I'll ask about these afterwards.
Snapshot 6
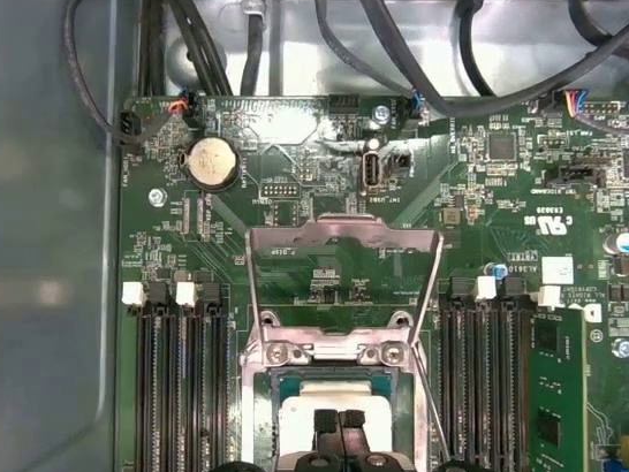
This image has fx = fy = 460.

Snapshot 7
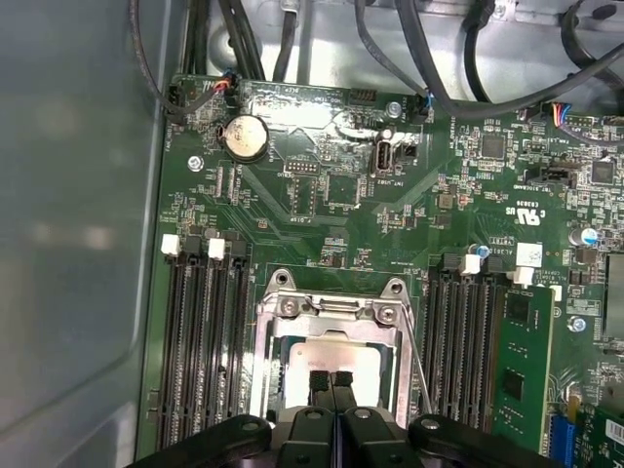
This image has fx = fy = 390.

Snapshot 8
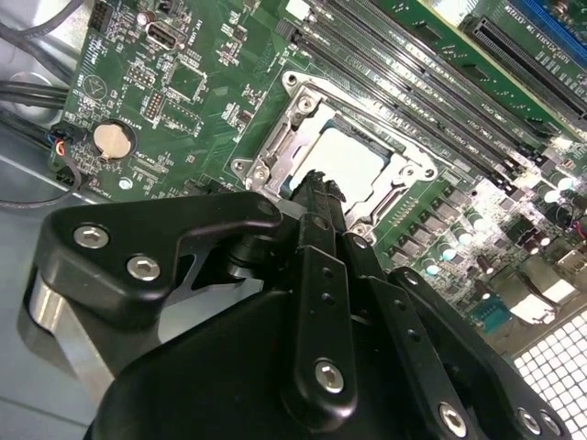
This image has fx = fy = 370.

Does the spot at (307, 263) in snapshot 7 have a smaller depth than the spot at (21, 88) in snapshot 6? no
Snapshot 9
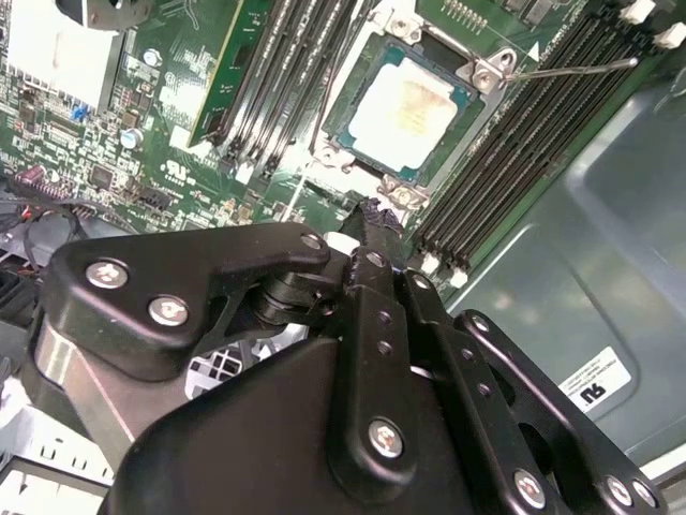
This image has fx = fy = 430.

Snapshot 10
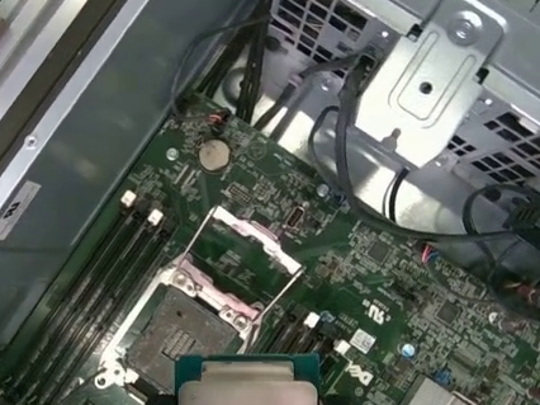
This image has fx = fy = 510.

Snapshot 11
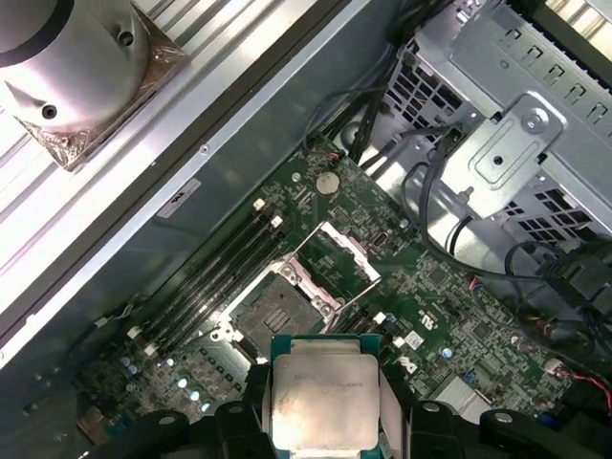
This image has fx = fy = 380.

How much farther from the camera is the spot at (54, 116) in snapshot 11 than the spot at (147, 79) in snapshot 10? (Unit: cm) 7.9
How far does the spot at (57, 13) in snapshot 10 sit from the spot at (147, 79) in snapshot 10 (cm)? 15.6
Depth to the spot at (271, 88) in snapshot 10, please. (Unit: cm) 35.5
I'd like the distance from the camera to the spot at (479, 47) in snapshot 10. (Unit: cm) 26.3
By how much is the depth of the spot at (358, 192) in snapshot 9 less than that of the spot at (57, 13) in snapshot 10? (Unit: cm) 12.4
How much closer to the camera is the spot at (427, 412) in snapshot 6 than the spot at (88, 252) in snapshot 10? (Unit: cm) 13.2
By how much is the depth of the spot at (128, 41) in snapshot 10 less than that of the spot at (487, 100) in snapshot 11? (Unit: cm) 5.9
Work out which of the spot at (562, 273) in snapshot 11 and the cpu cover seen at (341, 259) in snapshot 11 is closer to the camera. spot at (562, 273) in snapshot 11
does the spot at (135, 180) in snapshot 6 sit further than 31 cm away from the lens no
